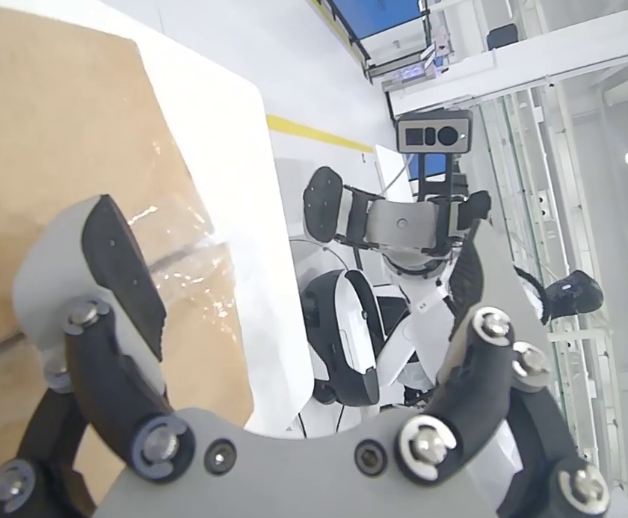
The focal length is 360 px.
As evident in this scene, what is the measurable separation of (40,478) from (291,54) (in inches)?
123.38

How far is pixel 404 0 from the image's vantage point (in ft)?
12.82

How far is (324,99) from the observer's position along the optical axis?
331.9 cm

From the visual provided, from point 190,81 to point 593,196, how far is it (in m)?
6.84

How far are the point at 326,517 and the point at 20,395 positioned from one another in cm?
11.5

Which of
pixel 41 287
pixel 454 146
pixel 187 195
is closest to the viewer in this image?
pixel 41 287

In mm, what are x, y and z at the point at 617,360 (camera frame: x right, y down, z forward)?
(4719, 1594, 5782)

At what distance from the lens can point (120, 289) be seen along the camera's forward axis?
0.09 m

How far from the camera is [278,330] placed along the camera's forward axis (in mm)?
637

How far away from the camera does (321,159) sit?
3.02m

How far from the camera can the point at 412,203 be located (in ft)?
0.97

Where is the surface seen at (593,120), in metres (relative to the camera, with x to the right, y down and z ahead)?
(4.369, -2.124, 5.348)

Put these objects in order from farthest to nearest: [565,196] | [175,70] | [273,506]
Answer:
1. [565,196]
2. [175,70]
3. [273,506]

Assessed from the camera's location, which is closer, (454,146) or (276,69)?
(454,146)

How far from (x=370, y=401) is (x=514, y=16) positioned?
5.88m

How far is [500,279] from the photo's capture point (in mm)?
101

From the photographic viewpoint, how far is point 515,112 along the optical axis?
5.73 m

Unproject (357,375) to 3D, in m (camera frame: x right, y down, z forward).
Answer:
(0.220, 0.584, 1.912)

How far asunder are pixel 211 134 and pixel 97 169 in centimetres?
38.7

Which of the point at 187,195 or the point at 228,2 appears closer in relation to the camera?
the point at 187,195

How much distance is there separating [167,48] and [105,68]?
0.34 m

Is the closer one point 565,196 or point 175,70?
point 175,70

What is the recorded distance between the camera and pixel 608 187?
5469 millimetres
